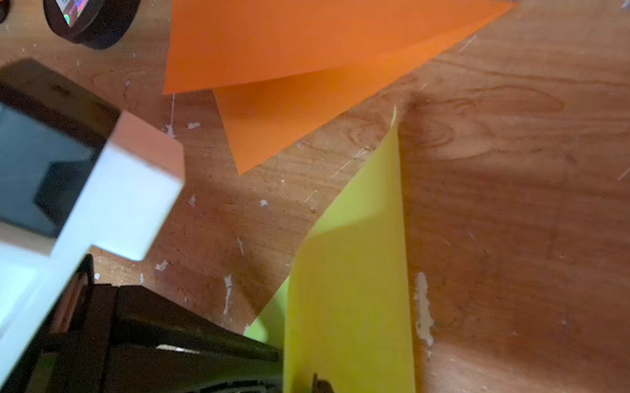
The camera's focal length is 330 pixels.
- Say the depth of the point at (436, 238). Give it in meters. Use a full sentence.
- In this image, the depth of the point at (436, 238) is roughly 0.142 m.
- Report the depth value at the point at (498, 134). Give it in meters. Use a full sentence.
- The range from the camera to the point at (498, 134) is 0.137 m.
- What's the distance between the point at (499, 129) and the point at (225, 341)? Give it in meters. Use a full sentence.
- The direct distance between the point at (499, 129) and the point at (225, 341) works out to 0.140 m.
